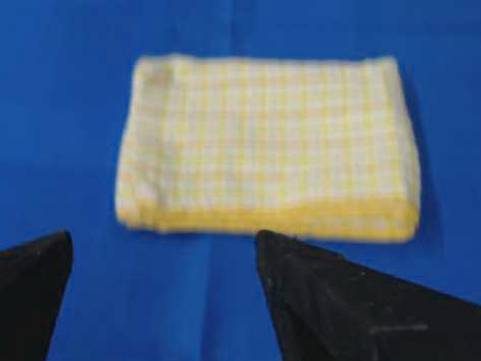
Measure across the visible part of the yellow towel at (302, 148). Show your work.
Actual size: about 17.8 cm
Opposite edges: (121, 145), (415, 150)
Size in the image = sqrt((415 - 121)^2 + (150 - 145)^2) = 294 px
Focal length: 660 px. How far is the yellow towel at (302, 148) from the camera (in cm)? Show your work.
Depth = focal length * actual size / size in the image = 660 * 17.8 / 294 = 40.0 cm
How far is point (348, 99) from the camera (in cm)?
42.0
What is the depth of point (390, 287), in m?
0.104
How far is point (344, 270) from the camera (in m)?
0.116
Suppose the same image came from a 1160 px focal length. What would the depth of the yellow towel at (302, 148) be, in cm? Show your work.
Depth = focal length * actual size / size in the image = 1160 * 17.8 / 294 = 70.2 cm
